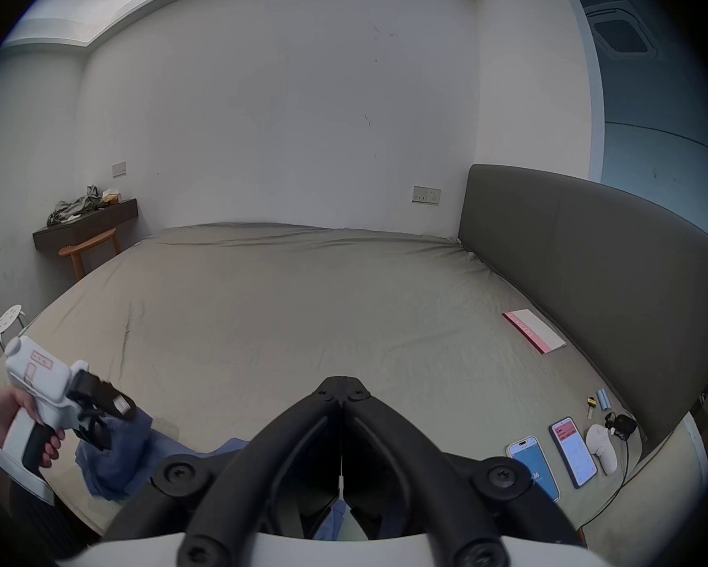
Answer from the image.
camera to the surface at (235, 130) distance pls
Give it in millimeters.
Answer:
1043 millimeters
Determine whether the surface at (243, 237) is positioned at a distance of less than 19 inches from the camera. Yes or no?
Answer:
no
